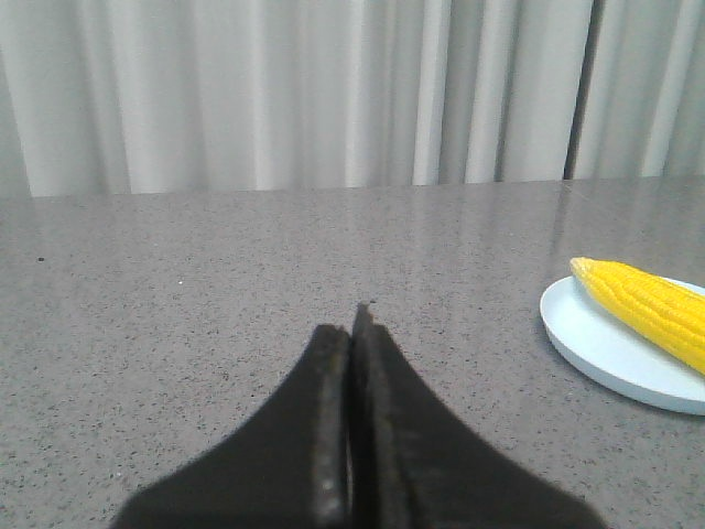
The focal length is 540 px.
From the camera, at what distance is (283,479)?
0.063m

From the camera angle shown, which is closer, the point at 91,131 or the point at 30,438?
the point at 30,438

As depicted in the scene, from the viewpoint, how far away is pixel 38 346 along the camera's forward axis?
1.417ft

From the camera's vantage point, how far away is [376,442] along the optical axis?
80mm

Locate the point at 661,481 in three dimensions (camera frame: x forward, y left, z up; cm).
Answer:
(31.6, -17.9, -14.0)

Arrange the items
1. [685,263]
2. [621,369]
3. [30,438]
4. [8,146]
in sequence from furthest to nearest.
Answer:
1. [8,146]
2. [685,263]
3. [621,369]
4. [30,438]

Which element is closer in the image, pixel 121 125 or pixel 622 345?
pixel 622 345

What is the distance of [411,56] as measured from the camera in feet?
2.516

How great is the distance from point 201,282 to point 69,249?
178 mm

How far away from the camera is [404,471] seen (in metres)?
0.067

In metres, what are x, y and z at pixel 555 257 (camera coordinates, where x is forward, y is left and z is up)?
(0.594, -0.222, -0.019)

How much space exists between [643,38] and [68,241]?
2.734ft

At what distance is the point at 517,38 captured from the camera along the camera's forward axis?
791mm

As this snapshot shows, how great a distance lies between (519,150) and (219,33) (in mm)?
477

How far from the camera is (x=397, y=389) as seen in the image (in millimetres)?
89

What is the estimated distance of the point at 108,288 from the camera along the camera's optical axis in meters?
0.520

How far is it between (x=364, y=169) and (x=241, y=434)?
0.751 meters

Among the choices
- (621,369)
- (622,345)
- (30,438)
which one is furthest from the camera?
(622,345)

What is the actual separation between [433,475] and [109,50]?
30.20 inches

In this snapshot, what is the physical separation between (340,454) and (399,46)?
0.755 m

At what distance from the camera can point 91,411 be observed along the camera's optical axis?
365 millimetres

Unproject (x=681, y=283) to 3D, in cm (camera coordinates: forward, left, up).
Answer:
(52.9, -31.8, -4.2)

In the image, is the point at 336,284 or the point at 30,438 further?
the point at 336,284
